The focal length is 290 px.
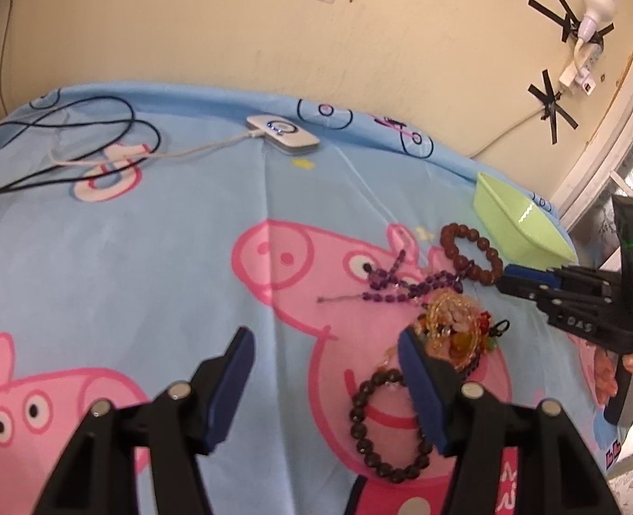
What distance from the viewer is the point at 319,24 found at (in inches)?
11.72

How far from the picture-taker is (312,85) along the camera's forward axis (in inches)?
14.47

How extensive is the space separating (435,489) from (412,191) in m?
0.332

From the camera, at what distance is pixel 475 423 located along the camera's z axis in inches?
2.30

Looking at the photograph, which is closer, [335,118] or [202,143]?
[202,143]

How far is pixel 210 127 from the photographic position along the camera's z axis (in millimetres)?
315

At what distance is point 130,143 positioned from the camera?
253 mm

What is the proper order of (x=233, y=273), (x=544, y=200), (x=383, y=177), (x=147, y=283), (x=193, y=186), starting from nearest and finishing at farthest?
(x=147, y=283), (x=233, y=273), (x=193, y=186), (x=383, y=177), (x=544, y=200)

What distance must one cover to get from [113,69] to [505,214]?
0.577 metres

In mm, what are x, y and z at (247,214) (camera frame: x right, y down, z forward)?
(-56, -36, 230)

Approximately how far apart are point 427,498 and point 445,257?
22.7 centimetres

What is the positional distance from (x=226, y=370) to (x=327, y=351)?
0.307 feet

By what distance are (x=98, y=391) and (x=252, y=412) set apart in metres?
0.085

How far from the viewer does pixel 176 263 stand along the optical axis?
0.581 ft

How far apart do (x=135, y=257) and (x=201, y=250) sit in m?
0.049

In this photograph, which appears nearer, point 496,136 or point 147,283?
point 147,283

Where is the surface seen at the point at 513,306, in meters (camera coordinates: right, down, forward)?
(0.220, 0.053, 0.264)

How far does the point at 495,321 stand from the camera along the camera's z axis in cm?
23.6

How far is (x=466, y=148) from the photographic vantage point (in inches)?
18.95

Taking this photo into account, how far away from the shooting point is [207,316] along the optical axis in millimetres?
160

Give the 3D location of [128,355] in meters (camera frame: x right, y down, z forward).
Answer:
(-0.103, 0.052, 0.126)

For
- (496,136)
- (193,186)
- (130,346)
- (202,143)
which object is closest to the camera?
(130,346)

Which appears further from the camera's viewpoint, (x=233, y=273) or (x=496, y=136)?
(x=496, y=136)
